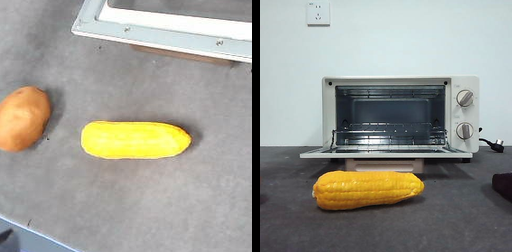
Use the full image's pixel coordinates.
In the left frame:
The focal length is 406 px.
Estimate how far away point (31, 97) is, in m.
0.520
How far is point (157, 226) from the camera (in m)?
0.448
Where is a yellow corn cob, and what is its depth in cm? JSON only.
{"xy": [135, 138], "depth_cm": 44.1}
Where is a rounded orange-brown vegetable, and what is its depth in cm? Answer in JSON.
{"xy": [18, 117], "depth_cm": 50.9}
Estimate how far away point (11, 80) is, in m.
0.604
